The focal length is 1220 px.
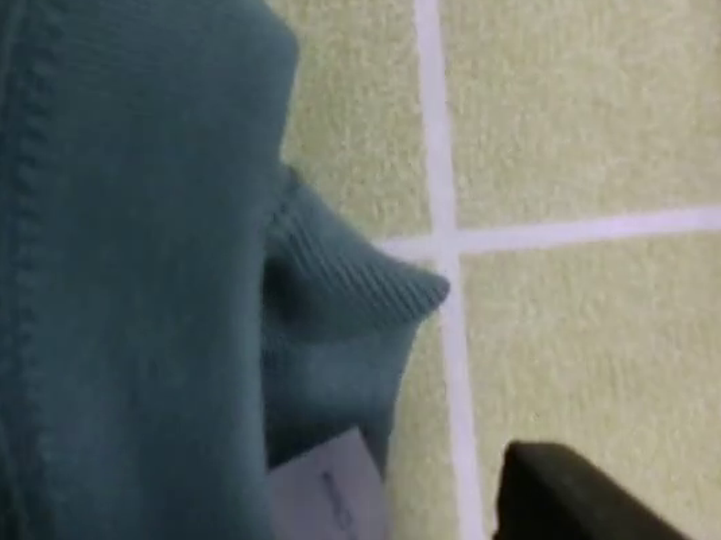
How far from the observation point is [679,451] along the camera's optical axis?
6.02 inches

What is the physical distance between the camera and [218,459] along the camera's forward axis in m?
0.123

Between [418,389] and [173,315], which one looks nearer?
[173,315]

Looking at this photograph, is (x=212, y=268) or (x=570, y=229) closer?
(x=212, y=268)

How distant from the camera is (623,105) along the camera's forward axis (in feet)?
0.459

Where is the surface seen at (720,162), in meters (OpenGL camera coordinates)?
(0.040, 0.012, -0.143)

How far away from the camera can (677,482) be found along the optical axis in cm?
15.4

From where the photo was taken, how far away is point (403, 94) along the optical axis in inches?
5.45

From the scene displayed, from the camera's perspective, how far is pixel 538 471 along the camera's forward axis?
10.9 centimetres

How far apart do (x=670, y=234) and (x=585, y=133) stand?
16mm

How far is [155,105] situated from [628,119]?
0.176 ft

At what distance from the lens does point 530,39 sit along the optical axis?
0.137m

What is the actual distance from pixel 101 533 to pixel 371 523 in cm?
3.6

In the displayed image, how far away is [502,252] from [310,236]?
0.024m

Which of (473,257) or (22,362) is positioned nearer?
(22,362)

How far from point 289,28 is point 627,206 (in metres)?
0.043

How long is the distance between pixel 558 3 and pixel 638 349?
0.136 feet

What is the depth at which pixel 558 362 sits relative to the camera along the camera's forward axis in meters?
0.149

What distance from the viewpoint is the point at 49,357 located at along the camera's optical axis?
0.386 ft

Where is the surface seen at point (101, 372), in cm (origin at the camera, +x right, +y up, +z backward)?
(-2.6, -1.0, -11.9)

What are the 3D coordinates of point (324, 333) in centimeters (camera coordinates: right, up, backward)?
(-0.4, -0.7, -14.1)
